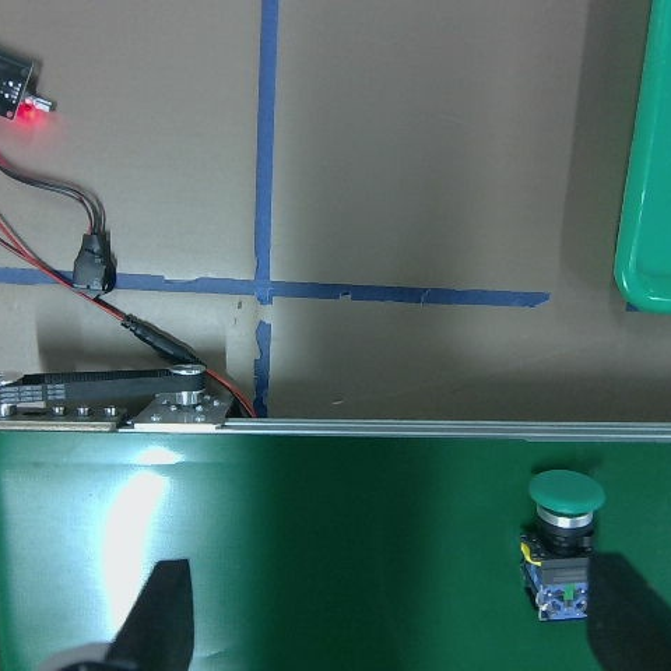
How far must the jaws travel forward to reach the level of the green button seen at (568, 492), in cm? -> 18.6 cm
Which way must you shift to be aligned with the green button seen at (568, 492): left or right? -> right
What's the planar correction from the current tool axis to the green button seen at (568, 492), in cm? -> right 11.2 cm; down 4.7 cm
